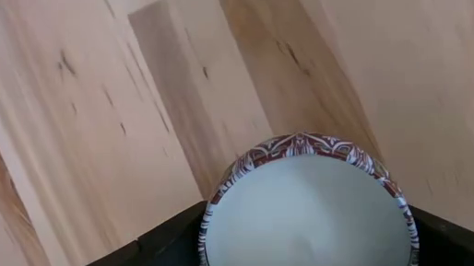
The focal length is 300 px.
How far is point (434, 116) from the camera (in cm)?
14.0
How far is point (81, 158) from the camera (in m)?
0.148
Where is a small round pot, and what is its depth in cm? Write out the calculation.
Location: (307, 240)
Opposite edges: (199, 230), (416, 230)
Apparent size = 416 − 199 = 217 px
Actual size ≈ 6.0 cm
Distance from the camera = focal length × actual size / apparent size = 300 × 6.0 / 217 = 8.3 cm
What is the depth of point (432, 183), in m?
0.142
